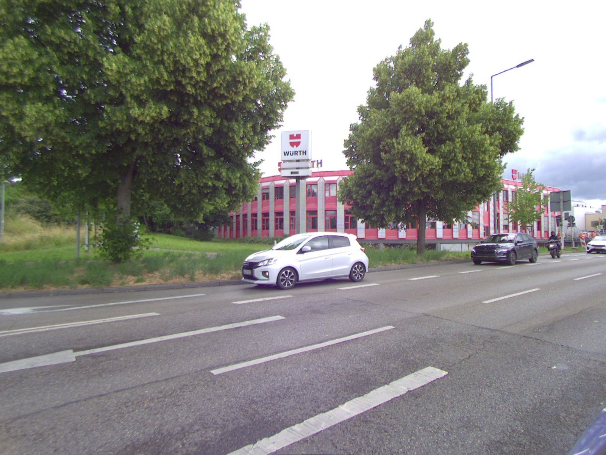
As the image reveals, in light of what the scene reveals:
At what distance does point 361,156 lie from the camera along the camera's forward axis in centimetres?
2135

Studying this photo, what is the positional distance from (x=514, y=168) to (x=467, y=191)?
3145 cm

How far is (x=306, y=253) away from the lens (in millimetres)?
10147

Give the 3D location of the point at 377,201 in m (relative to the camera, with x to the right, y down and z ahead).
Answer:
(3.65, -1.22, 18.31)

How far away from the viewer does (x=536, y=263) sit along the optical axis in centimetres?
1637

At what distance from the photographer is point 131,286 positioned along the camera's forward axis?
1027 cm

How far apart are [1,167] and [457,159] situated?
16772 mm

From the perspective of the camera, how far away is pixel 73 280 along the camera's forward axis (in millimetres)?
10400

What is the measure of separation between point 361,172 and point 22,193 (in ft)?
44.8

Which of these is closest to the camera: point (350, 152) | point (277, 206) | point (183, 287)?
point (183, 287)

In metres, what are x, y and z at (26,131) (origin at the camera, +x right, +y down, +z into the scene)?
(-6.47, -2.18, 8.97)

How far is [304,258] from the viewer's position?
1007 centimetres

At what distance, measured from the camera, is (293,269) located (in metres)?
9.89

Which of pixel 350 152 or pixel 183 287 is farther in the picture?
pixel 350 152

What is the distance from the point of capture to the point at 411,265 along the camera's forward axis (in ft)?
52.7

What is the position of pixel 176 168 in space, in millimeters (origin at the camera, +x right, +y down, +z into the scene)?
(-3786, -1694, 11367)

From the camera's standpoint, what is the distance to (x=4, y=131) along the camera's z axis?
10.1 meters

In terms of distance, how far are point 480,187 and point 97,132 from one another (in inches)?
754

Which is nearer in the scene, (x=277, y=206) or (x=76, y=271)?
(x=76, y=271)

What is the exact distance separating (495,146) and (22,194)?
18.9m

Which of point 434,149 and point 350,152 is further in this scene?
point 350,152

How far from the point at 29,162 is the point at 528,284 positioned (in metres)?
14.3

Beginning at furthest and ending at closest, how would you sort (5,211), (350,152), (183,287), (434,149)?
(5,211) → (350,152) → (434,149) → (183,287)
